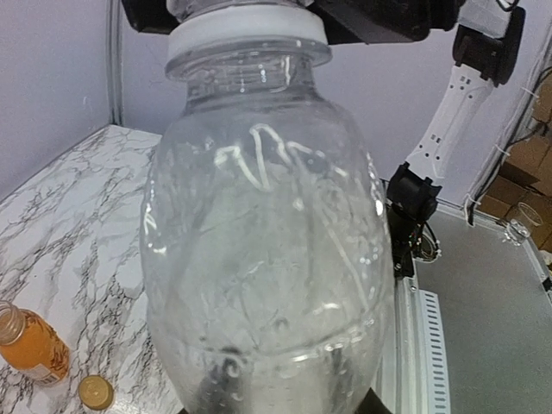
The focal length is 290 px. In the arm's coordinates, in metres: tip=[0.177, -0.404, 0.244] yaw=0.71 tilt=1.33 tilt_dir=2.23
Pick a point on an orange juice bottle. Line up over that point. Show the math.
Orange juice bottle: pixel (48, 357)
Where the gripper would land: below the image
Gap right in the image ≈ -0.202 m
Gap up in the image ≈ 0.027 m
Image right, in the arm's axes = (cos(yaw), sin(yaw)) = (cos(0.71), sin(0.71)) = (0.758, 0.652)
Image up, in the arm's axes = (-sin(yaw), cos(yaw)) = (-0.652, 0.758)
Move = gap right × image right + gap up × image up = -0.202 × (0.758, 0.652) + 0.027 × (-0.652, 0.758) = (-0.171, -0.111) m
Target = tip + move = (0.177, -0.404) + (-0.171, -0.111) = (0.006, -0.515) m
Length of the move = √((-0.171)² + (-0.111)²) = 0.204 m
Already lined up (within 0.02 m)? 0.204 ≥ 0.02, so no
